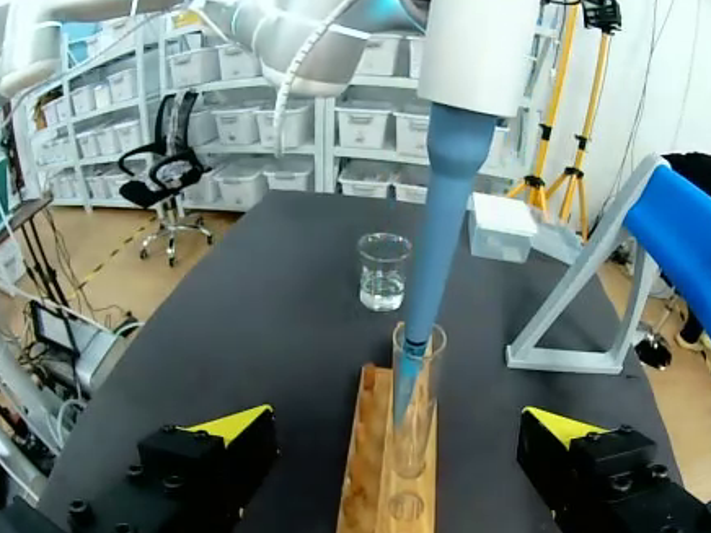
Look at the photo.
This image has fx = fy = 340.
Give me the depth of the point at x=465, y=167. -> About 0.078 m.
What's the range from the camera to the point at x=105, y=302? -> About 1.586 m.
Which of the point at x=682, y=385 and the point at x=282, y=268 is the camera farther from? -> The point at x=682, y=385.
